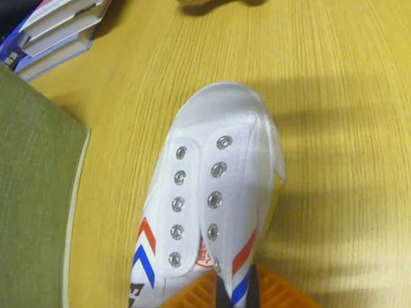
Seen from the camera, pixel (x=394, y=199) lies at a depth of 160 millimetres.
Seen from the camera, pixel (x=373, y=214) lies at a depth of 163 millimetres.
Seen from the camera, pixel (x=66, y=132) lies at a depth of 268 millimetres.
